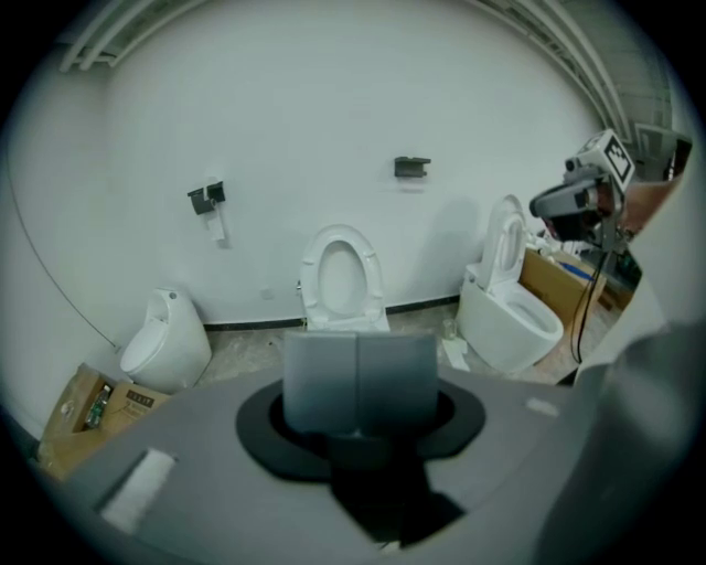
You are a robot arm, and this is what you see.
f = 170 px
Tell me which of point (378,187) and point (248,277) is more distant from the lens. Reply in plain English.
=> Probably point (248,277).
What's the camera's distance to point (471,228)? Reply in plain English.
=> Roughly 101 cm.
Find the distance between point (205,287) and the camera. Reply in plain English.
=> About 97 cm from the camera.
